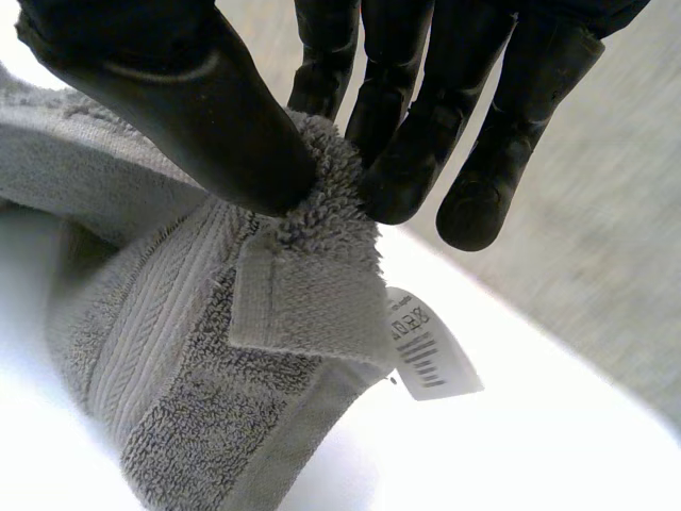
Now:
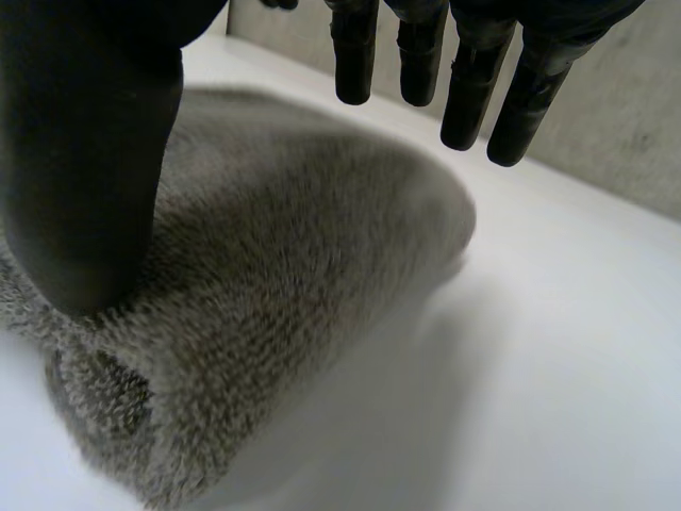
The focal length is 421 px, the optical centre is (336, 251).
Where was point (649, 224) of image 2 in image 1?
[446, 279]
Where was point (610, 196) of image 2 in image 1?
[429, 252]
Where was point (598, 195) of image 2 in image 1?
[419, 250]
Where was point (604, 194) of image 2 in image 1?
[425, 250]
